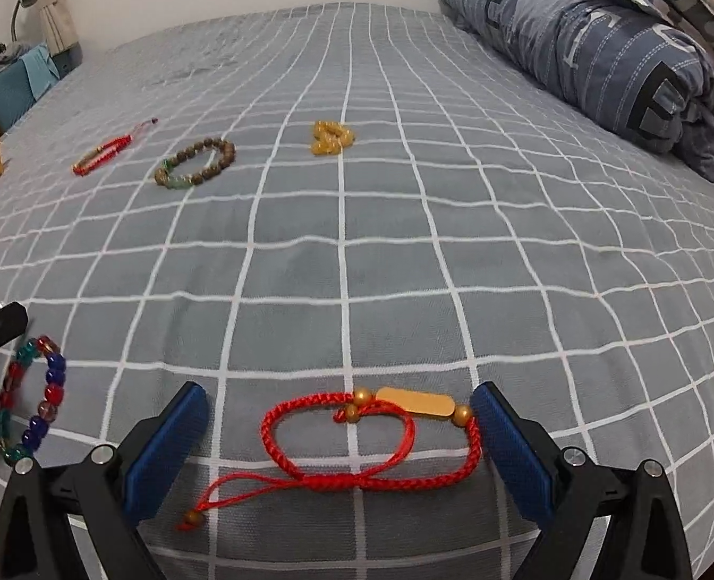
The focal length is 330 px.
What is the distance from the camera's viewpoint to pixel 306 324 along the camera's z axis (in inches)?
5.36

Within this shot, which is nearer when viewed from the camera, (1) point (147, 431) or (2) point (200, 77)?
(1) point (147, 431)

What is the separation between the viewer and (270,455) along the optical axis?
0.321 feet

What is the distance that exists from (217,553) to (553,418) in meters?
0.14

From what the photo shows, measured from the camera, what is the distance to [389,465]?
0.10 metres

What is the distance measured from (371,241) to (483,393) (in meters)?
0.10

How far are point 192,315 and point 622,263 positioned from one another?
258 millimetres

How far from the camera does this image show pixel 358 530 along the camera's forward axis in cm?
8.4

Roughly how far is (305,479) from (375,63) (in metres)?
0.59

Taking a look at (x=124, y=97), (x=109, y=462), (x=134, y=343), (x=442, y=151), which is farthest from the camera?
(x=124, y=97)

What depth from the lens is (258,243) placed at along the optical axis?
0.16 m

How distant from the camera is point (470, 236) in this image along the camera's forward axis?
0.17 metres

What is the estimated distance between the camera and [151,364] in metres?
0.12

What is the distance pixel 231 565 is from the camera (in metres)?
0.07

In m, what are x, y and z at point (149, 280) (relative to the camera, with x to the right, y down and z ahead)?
(-0.106, -0.006, 0.144)

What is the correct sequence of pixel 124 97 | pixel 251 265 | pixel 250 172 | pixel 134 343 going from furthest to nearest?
pixel 124 97, pixel 250 172, pixel 251 265, pixel 134 343

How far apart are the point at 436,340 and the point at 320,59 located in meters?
0.58

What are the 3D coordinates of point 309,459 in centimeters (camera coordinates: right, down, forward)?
(-1.6, 5.7, 9.9)

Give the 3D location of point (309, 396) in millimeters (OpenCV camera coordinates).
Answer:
(-17, 39, 114)

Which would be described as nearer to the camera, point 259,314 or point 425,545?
point 425,545

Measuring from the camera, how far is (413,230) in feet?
0.57

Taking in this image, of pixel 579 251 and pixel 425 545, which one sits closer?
pixel 425 545

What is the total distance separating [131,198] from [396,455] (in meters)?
0.23
